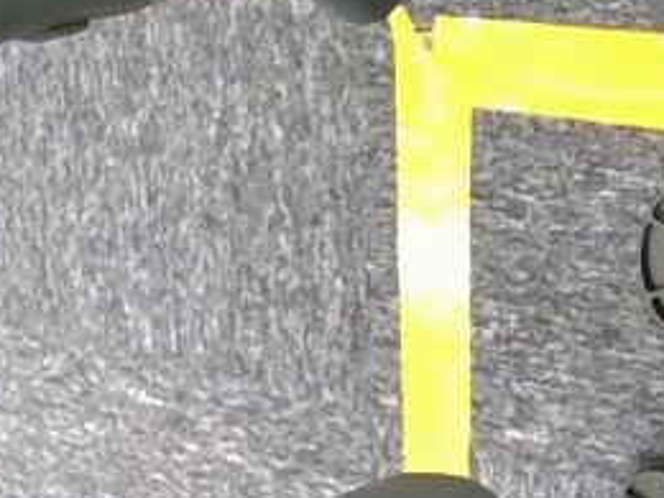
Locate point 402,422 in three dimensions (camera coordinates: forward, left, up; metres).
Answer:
(0.895, -0.060, -0.140)

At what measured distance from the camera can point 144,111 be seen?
0.978 metres

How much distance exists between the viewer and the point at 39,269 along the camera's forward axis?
112.6 centimetres

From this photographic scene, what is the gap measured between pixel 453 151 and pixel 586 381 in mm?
191

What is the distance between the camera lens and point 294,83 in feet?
2.857

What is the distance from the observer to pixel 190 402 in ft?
3.452

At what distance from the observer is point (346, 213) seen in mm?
876

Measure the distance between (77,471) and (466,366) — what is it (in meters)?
0.513

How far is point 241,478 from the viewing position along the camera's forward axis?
1039mm

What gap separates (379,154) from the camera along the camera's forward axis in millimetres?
840

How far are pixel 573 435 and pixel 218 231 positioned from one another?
1.161ft

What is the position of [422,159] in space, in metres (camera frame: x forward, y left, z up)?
(0.809, -0.069, 0.066)

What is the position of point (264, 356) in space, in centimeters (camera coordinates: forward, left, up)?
(97.7, 5.4, -9.2)

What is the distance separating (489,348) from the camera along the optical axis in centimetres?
82.0

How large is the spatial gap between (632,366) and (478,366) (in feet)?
0.419

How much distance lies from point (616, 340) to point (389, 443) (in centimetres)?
24.4

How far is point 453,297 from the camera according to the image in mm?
827

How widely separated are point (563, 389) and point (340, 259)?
212 mm
